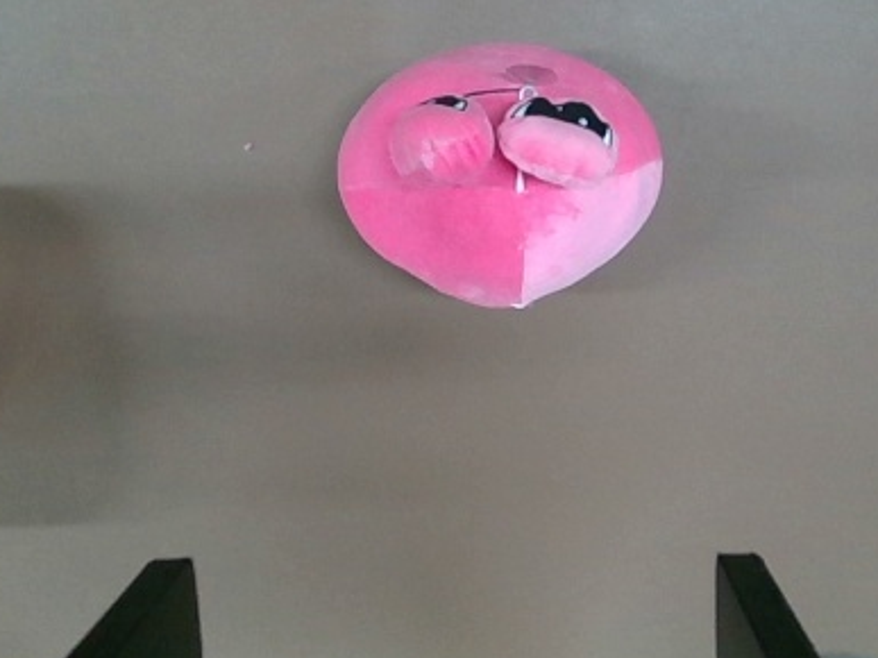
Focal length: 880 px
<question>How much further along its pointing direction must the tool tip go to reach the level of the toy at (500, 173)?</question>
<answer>about 0.274 meters</answer>
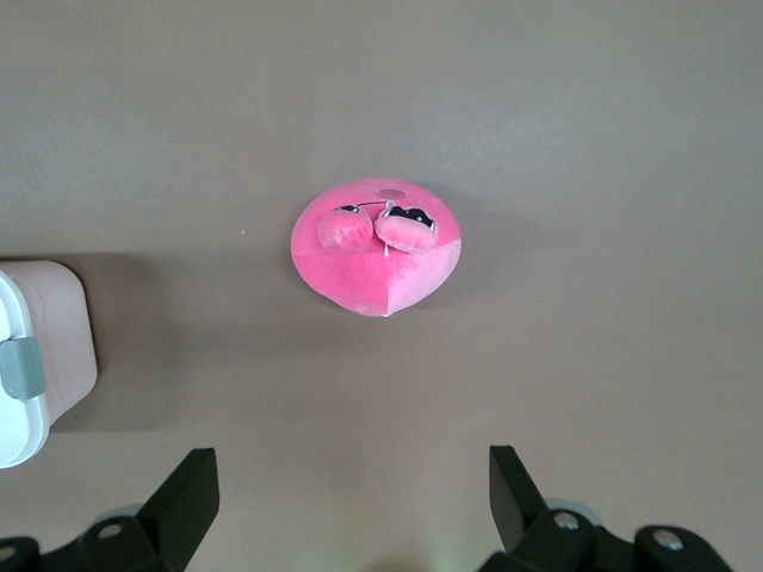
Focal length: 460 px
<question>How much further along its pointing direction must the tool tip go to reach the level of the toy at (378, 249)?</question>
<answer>about 0.277 meters</answer>
